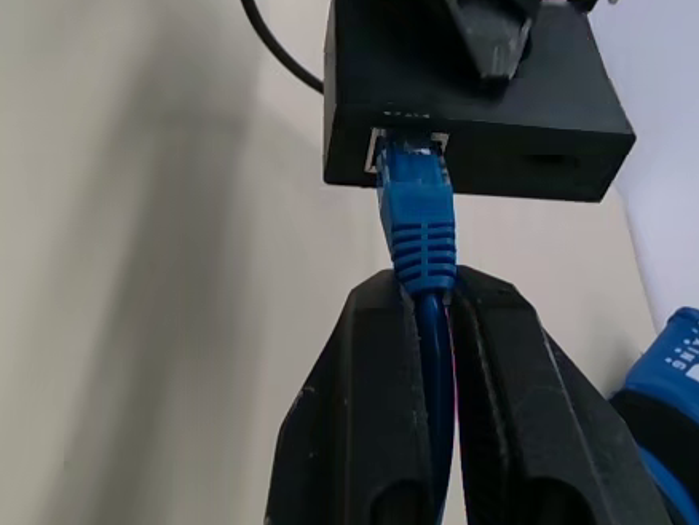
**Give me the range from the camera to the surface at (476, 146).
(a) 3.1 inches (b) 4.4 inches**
b

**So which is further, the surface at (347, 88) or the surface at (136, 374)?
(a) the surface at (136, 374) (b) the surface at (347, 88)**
a

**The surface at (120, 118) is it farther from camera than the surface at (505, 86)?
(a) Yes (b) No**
a

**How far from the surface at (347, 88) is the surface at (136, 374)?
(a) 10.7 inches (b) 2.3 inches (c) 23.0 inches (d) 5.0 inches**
d

